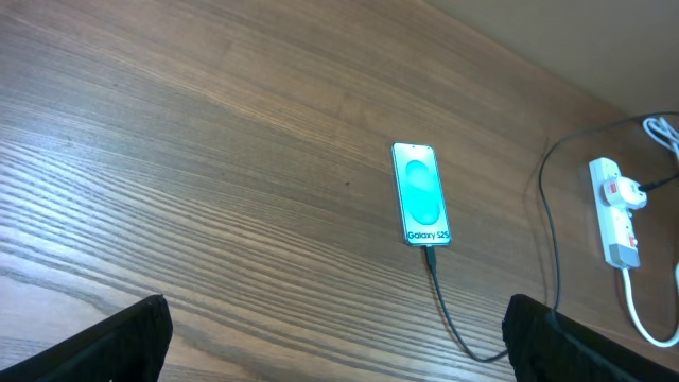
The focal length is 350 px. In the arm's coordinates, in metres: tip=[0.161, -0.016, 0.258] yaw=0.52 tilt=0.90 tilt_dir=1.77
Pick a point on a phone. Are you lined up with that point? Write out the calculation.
Phone: pixel (416, 169)
Going straight down, the gripper lands at: (233, 323)
Gap right in the image ≈ 0.223 m
Gap up in the image ≈ 0.204 m
Image right, in the arm's axes = (cos(yaw), sin(yaw)) = (cos(0.52), sin(0.52)) = (0.868, 0.497)
Image up, in the arm's axes = (-sin(yaw), cos(yaw)) = (-0.497, 0.868)
Move = gap right * image right + gap up * image up = 0.223 * (0.868, 0.497) + 0.204 * (-0.497, 0.868) = (0.092, 0.288) m
Goal = tip + move = (0.161, -0.016) + (0.092, 0.288) = (0.253, 0.272) m
Length of the move = sqrt(0.092^2 + 0.288^2) = 0.302 m
Lined up (within 0.02 m)? 0.302 >= 0.02, so no
